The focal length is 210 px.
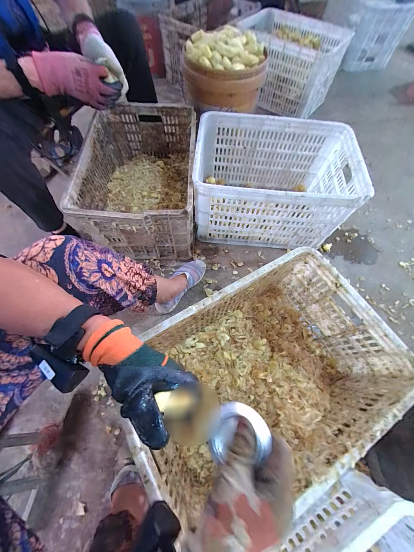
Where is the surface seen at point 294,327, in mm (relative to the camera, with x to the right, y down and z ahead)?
(273, 161, 646)

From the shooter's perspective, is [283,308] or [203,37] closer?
[283,308]

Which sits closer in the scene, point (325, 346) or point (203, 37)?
point (325, 346)

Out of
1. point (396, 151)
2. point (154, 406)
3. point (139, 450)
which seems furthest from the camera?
point (396, 151)

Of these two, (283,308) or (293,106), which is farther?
(293,106)

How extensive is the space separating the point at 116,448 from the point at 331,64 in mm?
1823

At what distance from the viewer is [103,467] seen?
0.536 meters

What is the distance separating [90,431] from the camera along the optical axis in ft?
1.856

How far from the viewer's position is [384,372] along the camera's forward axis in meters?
0.469

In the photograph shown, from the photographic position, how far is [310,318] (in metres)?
0.619

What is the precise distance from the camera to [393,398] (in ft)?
1.273

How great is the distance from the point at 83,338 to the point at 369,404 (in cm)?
53.4

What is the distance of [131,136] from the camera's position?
2.711 ft

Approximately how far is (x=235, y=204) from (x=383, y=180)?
3.022 ft

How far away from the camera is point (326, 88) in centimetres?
119.5

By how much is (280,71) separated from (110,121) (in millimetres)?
970

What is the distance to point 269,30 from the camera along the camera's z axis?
1303 mm

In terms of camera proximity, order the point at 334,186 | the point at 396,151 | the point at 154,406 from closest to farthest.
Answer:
the point at 154,406, the point at 334,186, the point at 396,151

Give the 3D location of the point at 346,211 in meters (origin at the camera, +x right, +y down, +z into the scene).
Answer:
(0.427, -0.197, 0.633)

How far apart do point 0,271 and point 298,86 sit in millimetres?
1507

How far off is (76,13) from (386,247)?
1.274 meters

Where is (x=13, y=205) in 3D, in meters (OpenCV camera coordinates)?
(-0.938, -0.340, 1.000)

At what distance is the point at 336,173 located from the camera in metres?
0.750
